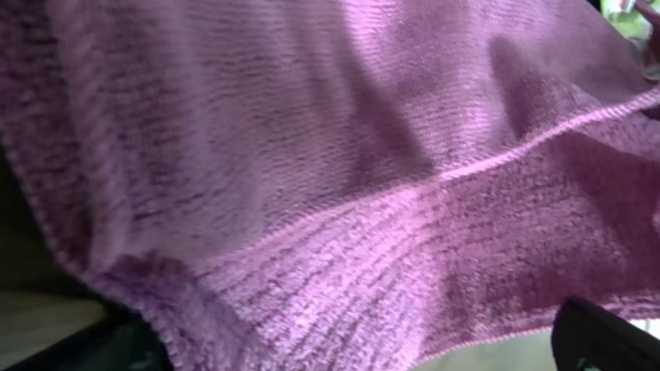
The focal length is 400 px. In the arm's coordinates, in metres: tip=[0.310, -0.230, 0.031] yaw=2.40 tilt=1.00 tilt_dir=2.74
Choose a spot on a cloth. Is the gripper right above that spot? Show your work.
Cloth: at (270, 179)
Where the gripper would land: (272, 282)
Offset right in the image: about 0.001 m
Offset up in the image: about 0.029 m
Image right, in the arm's axes = (cos(yaw), sin(yaw)) = (cos(2.40), sin(2.40)) = (-0.737, 0.675)
Image up, in the arm's axes = (-sin(yaw), cos(yaw)) = (-0.675, -0.737)
Move = offset right * image right + offset up * image up = 0.001 * (-0.737, 0.675) + 0.029 * (-0.675, -0.737) = (-0.020, -0.021) m
Goal = tip + move = (0.310, -0.230) + (-0.020, -0.021) = (0.290, -0.251) m
Length of the move = sqrt((-0.020)^2 + (-0.021)^2) = 0.029 m
Lined up (within 0.02 m)? 0.029 >= 0.02, so no
